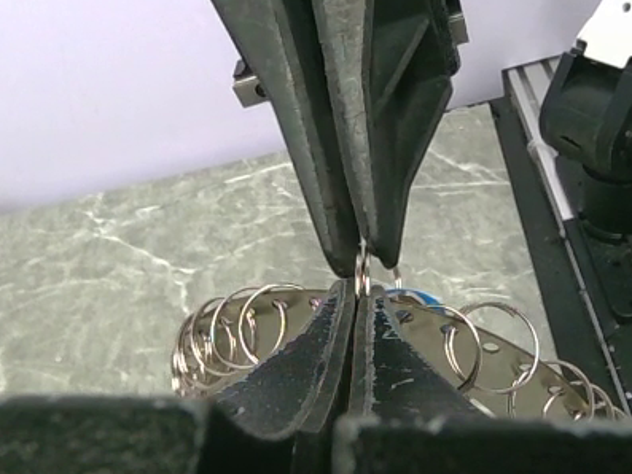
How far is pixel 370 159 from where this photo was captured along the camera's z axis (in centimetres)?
14.1

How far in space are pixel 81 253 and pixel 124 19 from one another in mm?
262

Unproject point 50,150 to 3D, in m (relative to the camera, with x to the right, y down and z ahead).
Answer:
(-0.337, -0.111, 0.833)

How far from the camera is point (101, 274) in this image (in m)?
0.679

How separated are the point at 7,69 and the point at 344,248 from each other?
73.7 centimetres

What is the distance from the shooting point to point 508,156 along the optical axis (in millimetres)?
611

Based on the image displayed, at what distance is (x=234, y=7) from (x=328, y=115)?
0.111 ft

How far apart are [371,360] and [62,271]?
67.0cm

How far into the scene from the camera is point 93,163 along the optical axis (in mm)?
842

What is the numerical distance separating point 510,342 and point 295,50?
0.355 m

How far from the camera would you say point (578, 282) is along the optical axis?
468 mm

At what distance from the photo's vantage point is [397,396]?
8.2cm

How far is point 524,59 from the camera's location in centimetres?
70.7

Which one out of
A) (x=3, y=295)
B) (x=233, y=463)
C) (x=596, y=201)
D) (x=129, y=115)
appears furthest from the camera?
(x=129, y=115)

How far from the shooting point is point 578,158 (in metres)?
0.416

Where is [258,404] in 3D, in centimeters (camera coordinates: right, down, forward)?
(-0.7, 2.1, 8.0)

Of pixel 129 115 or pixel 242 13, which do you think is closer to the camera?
pixel 242 13

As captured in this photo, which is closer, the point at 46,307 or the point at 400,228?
the point at 400,228

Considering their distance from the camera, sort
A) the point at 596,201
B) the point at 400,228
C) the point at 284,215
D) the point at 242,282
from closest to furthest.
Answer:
the point at 400,228 < the point at 596,201 < the point at 242,282 < the point at 284,215

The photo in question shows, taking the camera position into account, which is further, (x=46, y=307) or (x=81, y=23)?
(x=81, y=23)

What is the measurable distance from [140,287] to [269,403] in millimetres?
584

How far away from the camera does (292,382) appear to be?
0.089m

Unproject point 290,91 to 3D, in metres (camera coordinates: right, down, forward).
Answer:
(-0.006, -0.034, 0.147)
